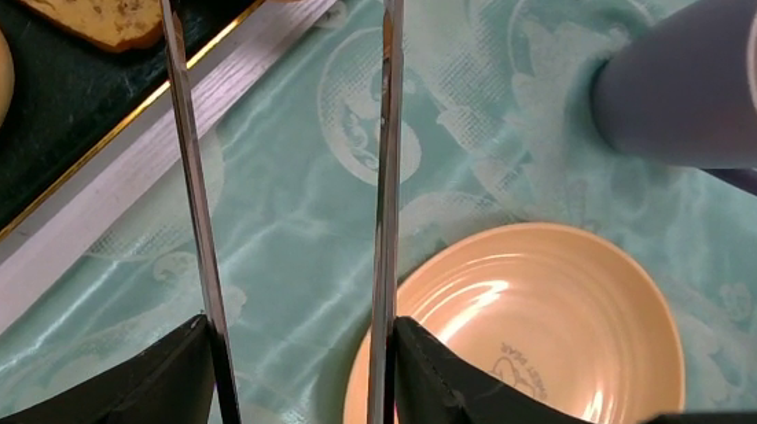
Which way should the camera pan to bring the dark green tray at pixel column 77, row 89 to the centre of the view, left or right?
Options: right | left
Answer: left
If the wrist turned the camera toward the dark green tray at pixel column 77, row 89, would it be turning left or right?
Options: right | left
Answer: left
